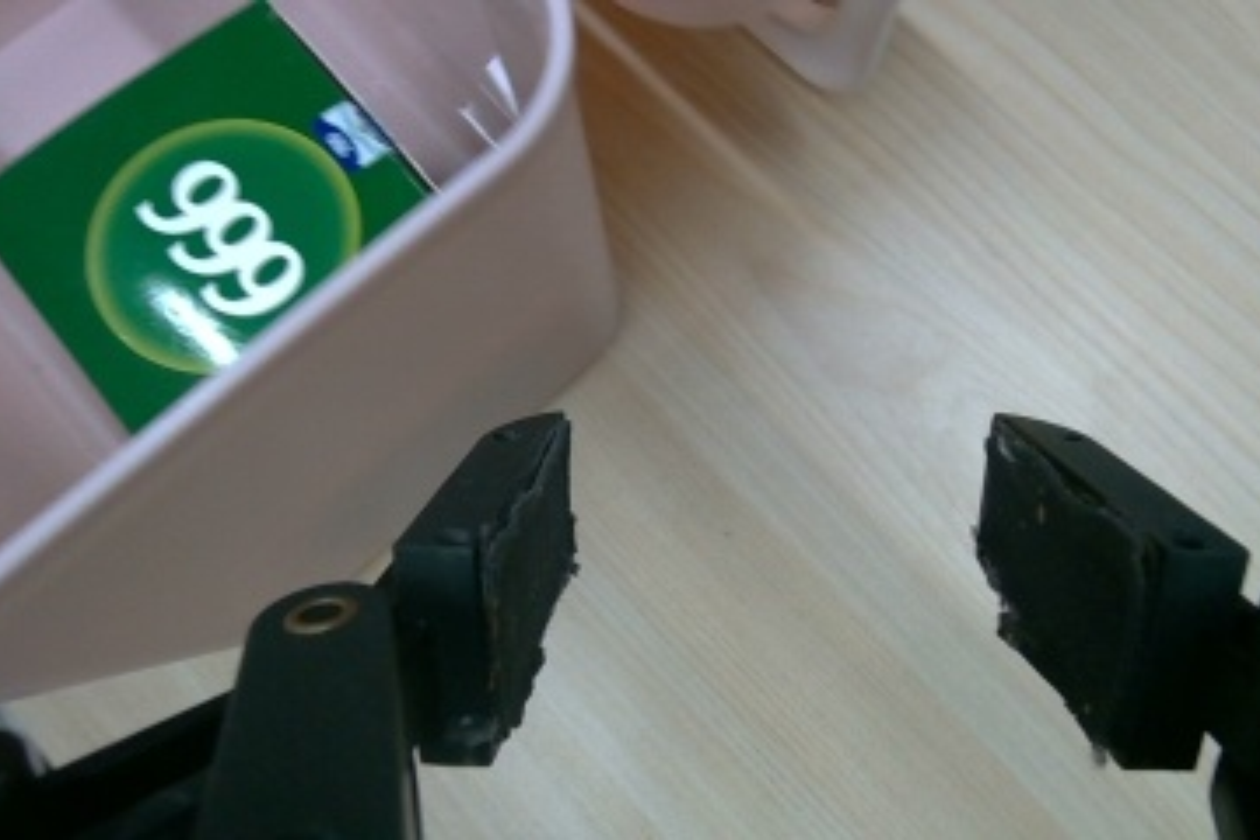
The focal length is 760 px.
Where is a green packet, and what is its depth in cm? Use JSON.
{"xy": [187, 208], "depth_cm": 15.1}
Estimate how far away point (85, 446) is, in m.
0.219
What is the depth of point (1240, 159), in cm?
24.6
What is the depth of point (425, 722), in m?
0.073
